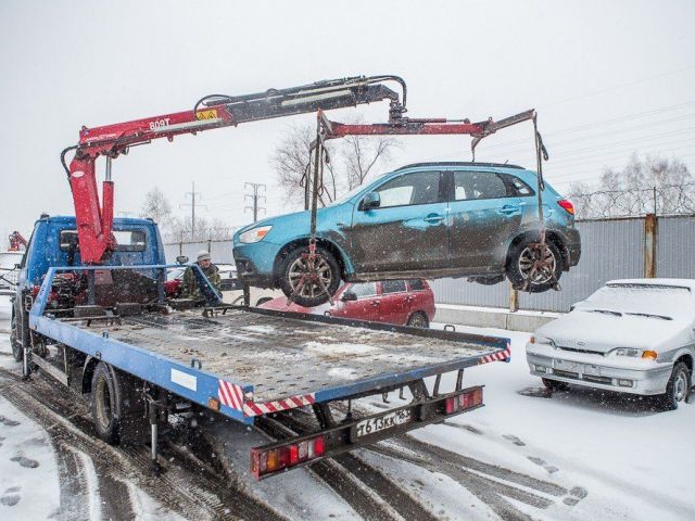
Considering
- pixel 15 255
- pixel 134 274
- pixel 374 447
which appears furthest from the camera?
pixel 15 255

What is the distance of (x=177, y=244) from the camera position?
76.1 ft

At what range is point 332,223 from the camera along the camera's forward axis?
5.17 metres

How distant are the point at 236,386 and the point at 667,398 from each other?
513cm

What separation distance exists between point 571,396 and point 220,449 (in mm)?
4171

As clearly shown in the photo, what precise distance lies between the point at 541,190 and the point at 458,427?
8.38ft

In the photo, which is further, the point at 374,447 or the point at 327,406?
the point at 374,447

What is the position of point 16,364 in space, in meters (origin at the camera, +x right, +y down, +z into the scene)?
(-5.07, 1.59, 8.29)

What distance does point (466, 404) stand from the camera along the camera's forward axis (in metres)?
4.08

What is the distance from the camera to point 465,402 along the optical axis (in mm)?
4067

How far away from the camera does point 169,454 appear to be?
462 cm

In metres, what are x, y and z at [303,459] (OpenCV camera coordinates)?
(-0.25, 1.15, 3.07)

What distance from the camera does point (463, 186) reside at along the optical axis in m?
5.46

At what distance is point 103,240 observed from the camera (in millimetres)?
6537

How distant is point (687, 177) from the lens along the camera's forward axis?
35.8 m

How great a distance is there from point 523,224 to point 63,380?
504 cm

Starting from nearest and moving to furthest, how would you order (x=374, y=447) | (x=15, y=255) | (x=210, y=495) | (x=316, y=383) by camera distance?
(x=316, y=383)
(x=210, y=495)
(x=374, y=447)
(x=15, y=255)

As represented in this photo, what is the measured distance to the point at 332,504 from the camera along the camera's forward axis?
363 centimetres

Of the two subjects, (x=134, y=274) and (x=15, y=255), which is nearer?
(x=134, y=274)

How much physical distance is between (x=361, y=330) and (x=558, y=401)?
2.71 metres

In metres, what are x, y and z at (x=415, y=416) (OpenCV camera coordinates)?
(0.48, 1.10, 3.73)

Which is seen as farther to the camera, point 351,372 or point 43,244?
point 43,244

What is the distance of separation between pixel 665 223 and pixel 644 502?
8.73 meters
